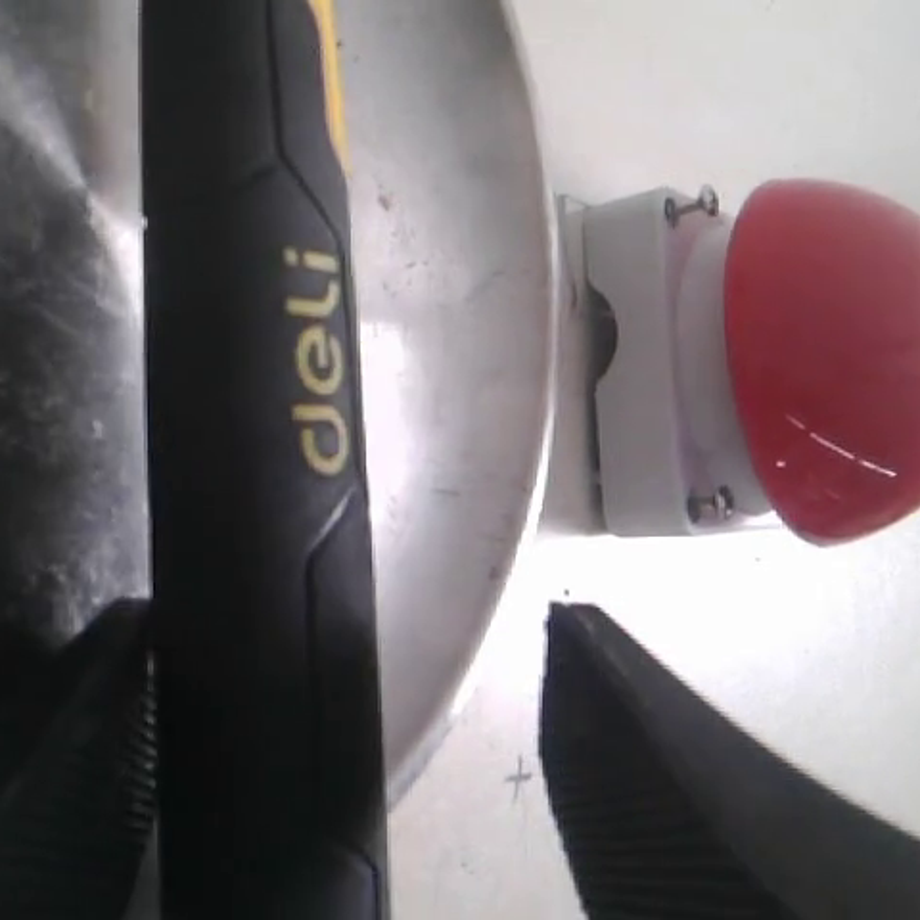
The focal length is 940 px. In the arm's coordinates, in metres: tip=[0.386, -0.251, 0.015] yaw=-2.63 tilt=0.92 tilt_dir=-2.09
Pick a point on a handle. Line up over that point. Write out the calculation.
Handle: at (273, 781)
Going straight down, the gripper lands at: (209, 639)
Gap right in the picture ≈ -0.028 m (measured parallel to the ground, though from here the point appears right of the landing spot)
Gap up in the picture ≈ -0.005 m
Picture right, in the arm's axes = (cos(yaw), sin(yaw)) = (cos(-2.63), sin(-2.63)) = (-0.872, -0.490)
Picture up, in the arm's axes = (-sin(yaw), cos(yaw)) = (0.490, -0.872)
Move = gap right × picture right + gap up × picture up = -0.028 × (-0.872, -0.490) + (-0.005) × (0.490, -0.872) = (0.022, 0.018) m
Goal = tip + move = (0.386, -0.251) + (0.022, 0.018) = (0.408, -0.233) m
Distance to move = √(0.022² + 0.018²) = 0.028 m
Lined up before the move (within 0.02 m)? 0.028 ≥ 0.02, so no
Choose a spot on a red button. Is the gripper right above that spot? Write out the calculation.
Red button: at (848, 292)
Going straight down, the gripper lands at: (209, 639)
Gap right in the picture ≈ 0.130 m
Gap up in the picture ≈ 0.064 m
Picture right, in the arm's axes = (cos(yaw), sin(yaw)) = (cos(-2.63), sin(-2.63)) = (-0.872, -0.490)
Picture up, in the arm's axes = (-sin(yaw), cos(yaw)) = (0.490, -0.872)
Move = gap right × picture right + gap up × picture up = 0.130 × (-0.872, -0.490) + 0.064 × (0.490, -0.872) = (-0.082, -0.120) m
Goal = tip + move = (0.386, -0.251) + (-0.082, -0.120) = (0.304, -0.371) m
Distance to move = √((-0.082)² + (-0.120)²) = 0.145 m
Lined up (within 0.02 m)? 0.145 ≥ 0.02, so no
